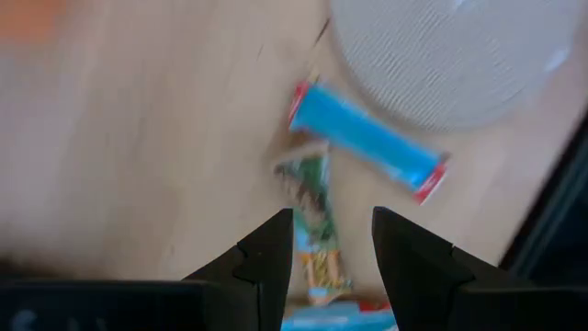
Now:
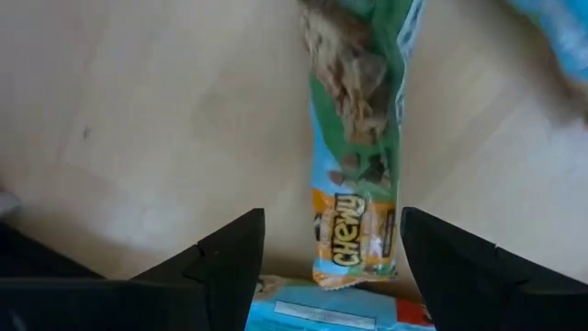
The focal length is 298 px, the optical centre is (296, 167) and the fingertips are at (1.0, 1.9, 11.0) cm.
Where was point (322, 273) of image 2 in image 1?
[314, 296]
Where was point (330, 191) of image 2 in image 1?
[305, 252]
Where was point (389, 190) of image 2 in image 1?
[334, 244]
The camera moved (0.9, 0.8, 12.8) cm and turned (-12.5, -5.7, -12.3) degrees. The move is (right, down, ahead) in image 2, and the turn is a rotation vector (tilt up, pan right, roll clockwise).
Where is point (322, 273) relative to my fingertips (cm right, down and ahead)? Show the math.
Same point in image 1: (314, 296)
Lens distortion: small
Corrected for the turn = (314, 296) rotated by (12.5, 5.7, 12.3) degrees = (322, 229)
Parallax in y = 229 - 273 = -44 px
Pixels from centre = 229 - 167 = 62 px
Depth = (focal length × move down - pixels from centre × move ahead) / parallax = (298 × 0.8 - 62 × 12.8) / (-44) = (238.4 - 793.6) / (-44) = -555.2 / (-44) = 12.6 cm
Right of the camera = (x - centre x) × depth / focal length = (322 - 296) × 12.6 / 298 = 1.1 cm
Down from the camera = (y - centre y) × depth / focal length = (273 - 167) × 12.6 / 298 = 4.5 cm
Offset = (right, down, depth) - fingertips = (1.1, 4.5, 12.6) - (1.0, 1.9, 11.0) = (0.1, 2.6, 1.6) cm
Between the fingers? no
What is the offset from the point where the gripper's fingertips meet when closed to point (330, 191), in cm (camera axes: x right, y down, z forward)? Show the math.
Same point in image 1: (305, 252)
Lens distortion: small
Corrected for the turn = (305, 252) rotated by (12.5, 5.7, 12.3) degrees = (323, 189)
Parallax in x = 323 - 330 = -7 px, too small to triangulate
Estimated depth ≈ 11.9 cm
Right of the camera = (x - centre x) × depth / focal length = (330 - 296) × 11.9 / 298 = 1.4 cm
Down from the camera = (y - centre y) × depth / focal length = (191 - 167) × 11.9 / 298 = 1.0 cm
Offset = (right, down, depth) - fingertips = (1.4, 1.0, 11.9) - (1.0, 1.9, 11.0) = (0.4, -0.9, 0.9) cm
Between the fingers? maybe
